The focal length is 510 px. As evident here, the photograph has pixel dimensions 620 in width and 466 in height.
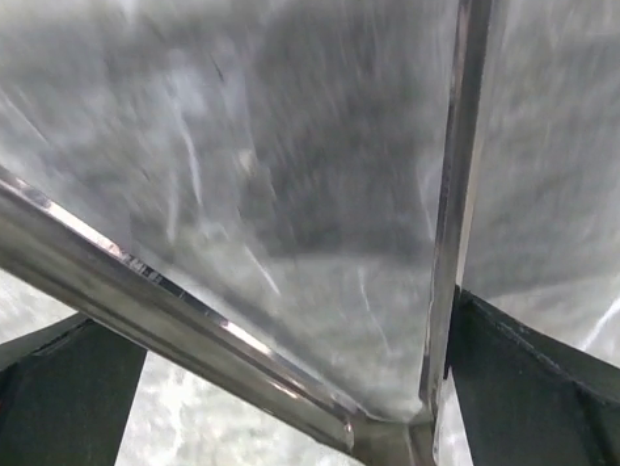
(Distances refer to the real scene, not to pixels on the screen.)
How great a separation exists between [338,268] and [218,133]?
0.052 metres

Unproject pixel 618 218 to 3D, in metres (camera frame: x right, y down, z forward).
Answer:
(0.078, -0.004, 0.128)

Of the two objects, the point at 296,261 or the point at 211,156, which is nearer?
the point at 211,156

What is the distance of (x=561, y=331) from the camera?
161mm

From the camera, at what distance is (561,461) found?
0.256ft

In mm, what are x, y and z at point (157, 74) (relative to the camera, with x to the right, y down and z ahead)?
(-31, -32, 104)

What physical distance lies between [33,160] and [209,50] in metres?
0.052

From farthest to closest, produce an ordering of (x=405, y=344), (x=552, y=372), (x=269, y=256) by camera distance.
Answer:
(x=405, y=344), (x=269, y=256), (x=552, y=372)

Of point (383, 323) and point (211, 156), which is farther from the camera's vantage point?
point (383, 323)

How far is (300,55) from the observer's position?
100 millimetres

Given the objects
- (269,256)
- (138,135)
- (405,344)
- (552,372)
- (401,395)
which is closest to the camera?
(552,372)

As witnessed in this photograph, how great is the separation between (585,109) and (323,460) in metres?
0.186

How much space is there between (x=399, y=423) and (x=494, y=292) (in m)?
0.079

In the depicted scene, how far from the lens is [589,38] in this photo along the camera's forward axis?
97 millimetres

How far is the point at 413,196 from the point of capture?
0.124m

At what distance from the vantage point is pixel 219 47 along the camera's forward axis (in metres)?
0.100

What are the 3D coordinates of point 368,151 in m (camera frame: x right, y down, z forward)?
(0.013, -0.018, 0.115)

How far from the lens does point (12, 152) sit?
0.118m

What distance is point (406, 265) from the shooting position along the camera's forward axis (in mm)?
141

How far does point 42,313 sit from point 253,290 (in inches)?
2.67

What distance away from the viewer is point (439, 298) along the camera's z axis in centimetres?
15.0

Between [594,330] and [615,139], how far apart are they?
2.91 inches

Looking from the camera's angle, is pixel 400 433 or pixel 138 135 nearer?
pixel 138 135
